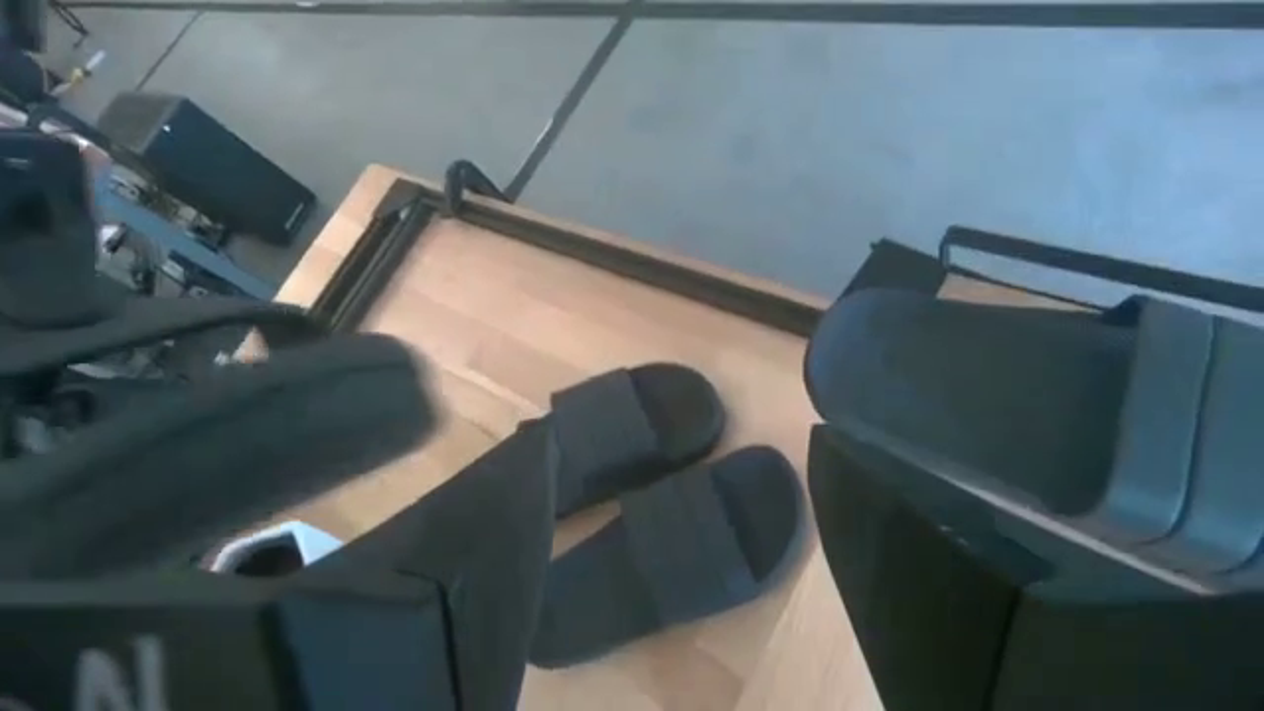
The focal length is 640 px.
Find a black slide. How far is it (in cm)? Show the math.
Pixel: (696, 552)
Opposite edges: (636, 492), (683, 620)
Size in pixels = sqrt((683 - 636)**2 + (620 - 492)**2) = 136 px
True size ~ 9.0 cm
Depth = focal length * true size / size in pixels = 640 * 9.0 / 136 = 42.4 cm
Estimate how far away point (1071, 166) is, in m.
1.345
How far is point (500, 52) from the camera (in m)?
2.551
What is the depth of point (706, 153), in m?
1.829
